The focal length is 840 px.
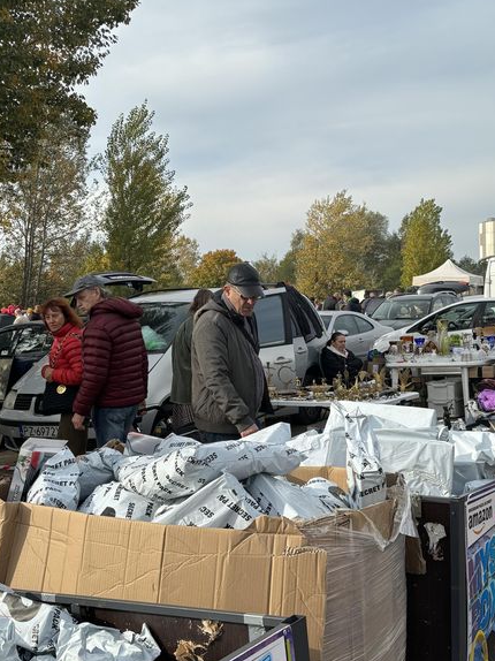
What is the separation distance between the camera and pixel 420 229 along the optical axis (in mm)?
56426

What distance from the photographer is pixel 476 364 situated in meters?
9.83

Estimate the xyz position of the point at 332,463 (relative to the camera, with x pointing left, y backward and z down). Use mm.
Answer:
(-351, -3431, 551)

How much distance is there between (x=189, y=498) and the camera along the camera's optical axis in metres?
2.53

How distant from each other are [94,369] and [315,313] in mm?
5682

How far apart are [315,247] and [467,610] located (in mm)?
47445

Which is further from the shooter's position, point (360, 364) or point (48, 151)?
point (48, 151)

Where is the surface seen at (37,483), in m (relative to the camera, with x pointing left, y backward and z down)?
(0.71, -2.85, 0.52)

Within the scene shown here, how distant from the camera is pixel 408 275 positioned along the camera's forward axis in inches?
2208

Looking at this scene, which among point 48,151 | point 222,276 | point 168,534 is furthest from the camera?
point 222,276

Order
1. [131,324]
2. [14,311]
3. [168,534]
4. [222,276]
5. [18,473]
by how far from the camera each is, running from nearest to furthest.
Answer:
[168,534] → [18,473] → [131,324] → [14,311] → [222,276]

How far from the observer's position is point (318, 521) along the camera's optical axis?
7.65 ft

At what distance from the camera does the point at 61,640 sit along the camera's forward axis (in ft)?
6.83

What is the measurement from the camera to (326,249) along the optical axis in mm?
49414

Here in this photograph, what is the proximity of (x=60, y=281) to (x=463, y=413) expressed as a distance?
21.4m

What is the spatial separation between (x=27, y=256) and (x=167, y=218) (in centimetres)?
469

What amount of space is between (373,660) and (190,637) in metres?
0.77

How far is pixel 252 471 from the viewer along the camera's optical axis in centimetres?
270

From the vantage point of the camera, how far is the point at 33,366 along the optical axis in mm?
9422

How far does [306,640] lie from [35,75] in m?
11.2

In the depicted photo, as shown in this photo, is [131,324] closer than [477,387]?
Yes

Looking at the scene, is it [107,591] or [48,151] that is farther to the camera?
[48,151]

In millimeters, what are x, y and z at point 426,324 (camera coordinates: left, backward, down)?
(-2827, -13101, -99)
